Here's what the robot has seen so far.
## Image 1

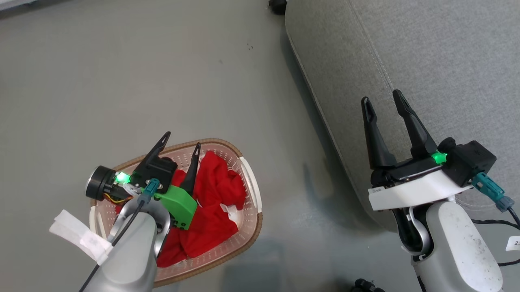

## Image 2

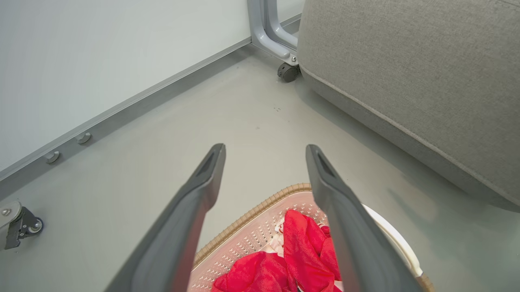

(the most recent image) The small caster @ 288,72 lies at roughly 22.4 inches from the camera.
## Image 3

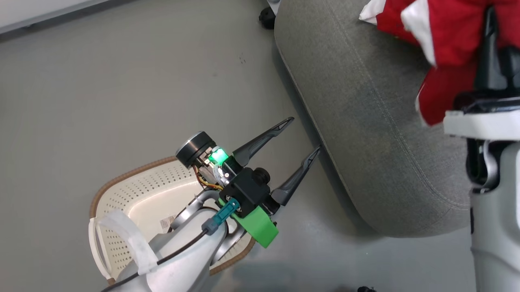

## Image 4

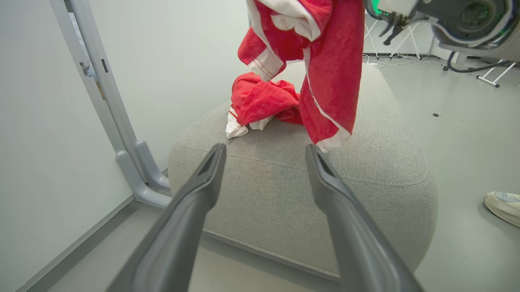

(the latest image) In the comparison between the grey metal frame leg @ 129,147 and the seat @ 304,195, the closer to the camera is the seat.
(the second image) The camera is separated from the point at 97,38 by 14.7 inches.
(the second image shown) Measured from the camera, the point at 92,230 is 14.9 inches away.
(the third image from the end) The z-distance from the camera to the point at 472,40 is 8.8 inches.
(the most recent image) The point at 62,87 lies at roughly 16.8 inches from the camera.
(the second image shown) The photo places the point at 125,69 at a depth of 17.3 inches.
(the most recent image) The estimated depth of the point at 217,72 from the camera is 38.2 inches.
